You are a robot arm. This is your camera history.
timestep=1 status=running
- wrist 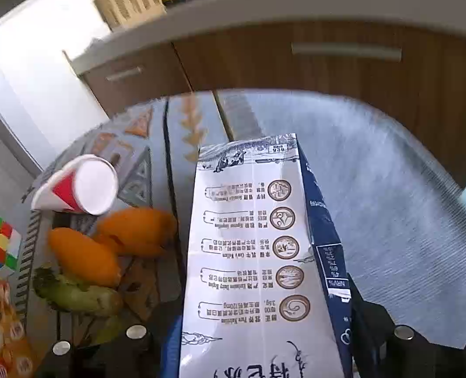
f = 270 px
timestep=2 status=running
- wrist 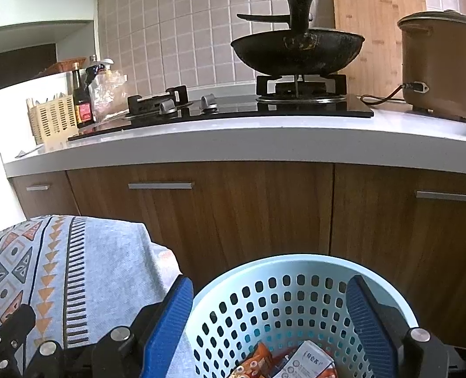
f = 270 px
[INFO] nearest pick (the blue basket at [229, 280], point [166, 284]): Point [166, 284].
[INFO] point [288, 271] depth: 14.1 in.
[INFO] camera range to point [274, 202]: 16.7 in.
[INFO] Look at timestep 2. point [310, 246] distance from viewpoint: 17.3 in.
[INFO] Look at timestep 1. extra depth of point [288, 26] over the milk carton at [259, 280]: 8.3 in.
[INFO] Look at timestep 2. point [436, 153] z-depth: 11.3 in.
